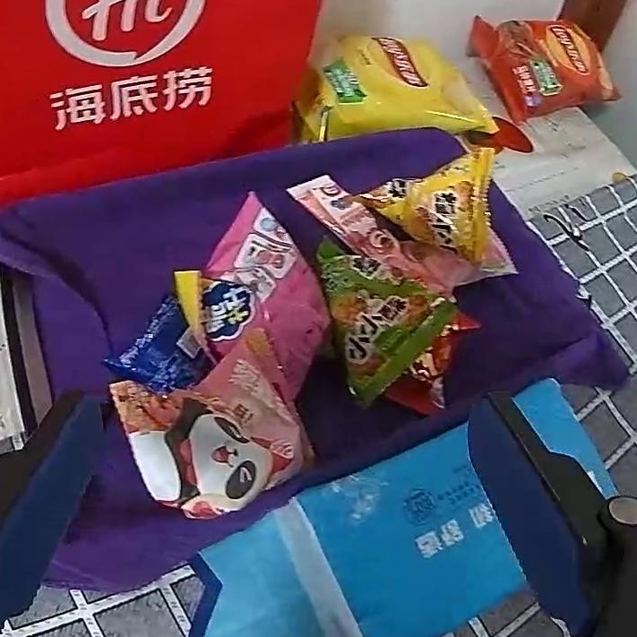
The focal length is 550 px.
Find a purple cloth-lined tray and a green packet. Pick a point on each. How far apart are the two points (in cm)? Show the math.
Purple cloth-lined tray: at (98, 253), depth: about 33.2 cm
Green packet: at (386, 318), depth: about 28.1 cm
Offset across the image: about 17.3 cm
Depth offset = 33.2 - 28.1 = 5.1 cm
Straight-line distance = sqrt(offset across the image^2 + depth offset^2) = sqrt(17.3^2 + 5.1^2) = 18.0 cm
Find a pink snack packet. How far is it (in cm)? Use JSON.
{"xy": [207, 448], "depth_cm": 19.8}
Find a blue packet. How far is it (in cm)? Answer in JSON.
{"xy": [167, 358], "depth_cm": 27.7}
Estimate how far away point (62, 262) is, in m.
0.32
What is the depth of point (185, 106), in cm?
32.4
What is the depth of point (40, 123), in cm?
28.9
